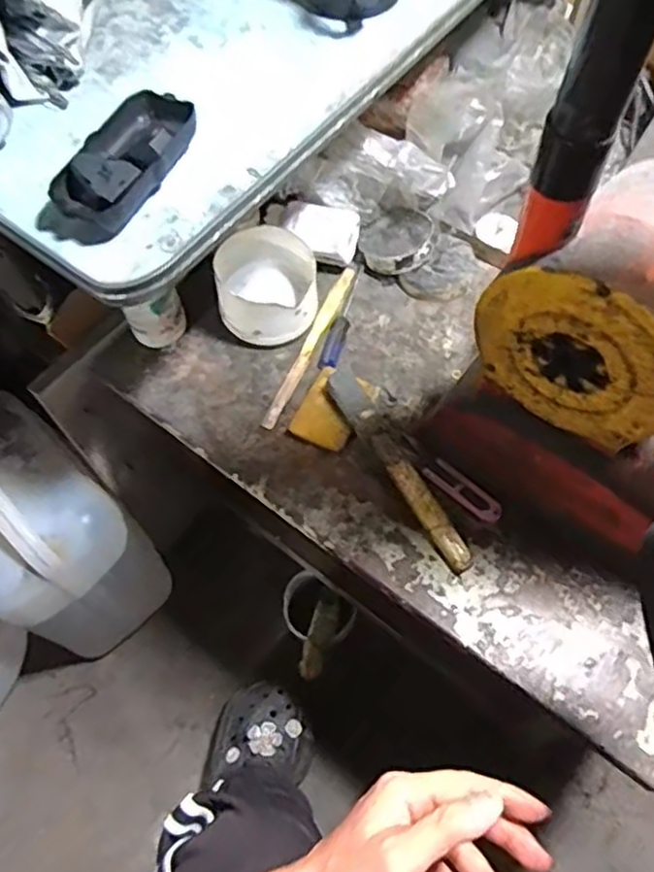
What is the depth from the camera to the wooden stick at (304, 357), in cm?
61.8
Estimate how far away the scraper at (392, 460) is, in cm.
55.1
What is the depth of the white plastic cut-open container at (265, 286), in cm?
61.7
